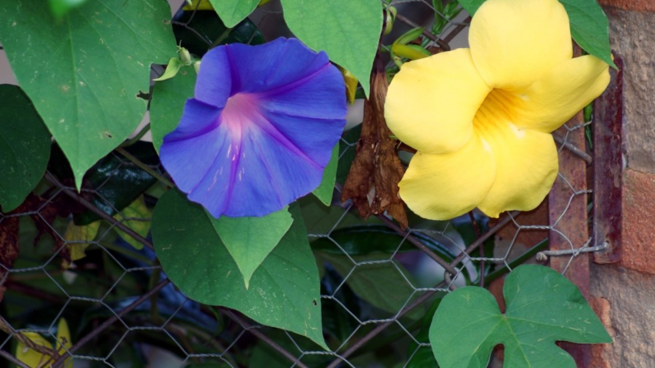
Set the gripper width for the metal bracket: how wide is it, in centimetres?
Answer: 1.4 centimetres
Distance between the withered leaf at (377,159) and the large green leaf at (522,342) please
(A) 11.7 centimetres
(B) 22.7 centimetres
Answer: A
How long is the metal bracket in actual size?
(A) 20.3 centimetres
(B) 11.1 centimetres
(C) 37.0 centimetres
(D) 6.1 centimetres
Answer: B
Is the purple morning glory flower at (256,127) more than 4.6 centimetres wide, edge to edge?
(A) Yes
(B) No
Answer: A
